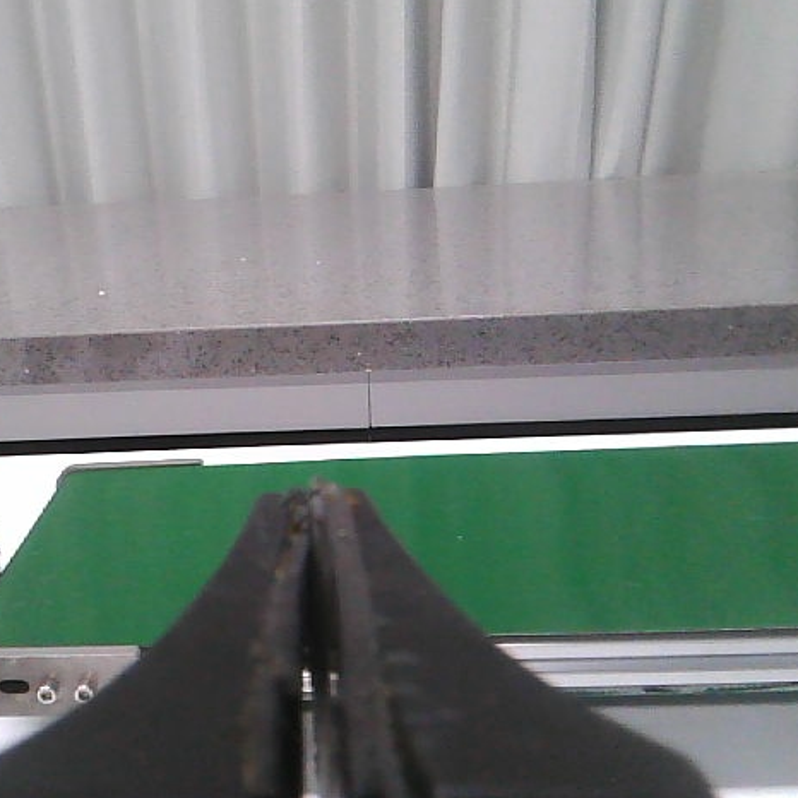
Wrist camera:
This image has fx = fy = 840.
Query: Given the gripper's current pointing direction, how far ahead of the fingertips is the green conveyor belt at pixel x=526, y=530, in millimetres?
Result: Approximately 230 mm
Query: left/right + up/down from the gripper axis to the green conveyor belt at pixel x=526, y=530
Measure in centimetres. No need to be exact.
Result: Right 10 cm and down 13 cm
